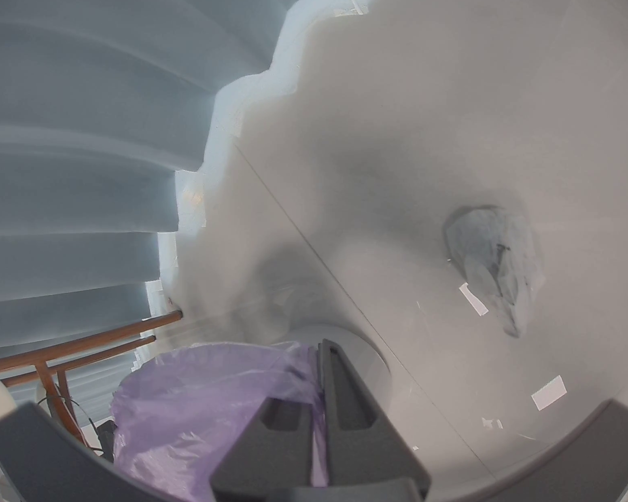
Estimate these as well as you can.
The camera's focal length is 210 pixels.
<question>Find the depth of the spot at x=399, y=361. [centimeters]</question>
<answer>around 23.0 centimeters</answer>
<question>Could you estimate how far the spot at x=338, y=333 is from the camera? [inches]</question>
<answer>around 10.3 inches</answer>
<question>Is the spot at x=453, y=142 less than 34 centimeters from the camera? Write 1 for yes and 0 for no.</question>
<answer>1</answer>
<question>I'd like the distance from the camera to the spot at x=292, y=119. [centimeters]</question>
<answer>around 27.0 centimeters</answer>
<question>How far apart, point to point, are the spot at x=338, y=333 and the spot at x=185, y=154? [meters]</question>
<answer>around 0.374 meters</answer>
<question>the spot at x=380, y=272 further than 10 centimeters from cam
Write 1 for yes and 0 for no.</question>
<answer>1</answer>
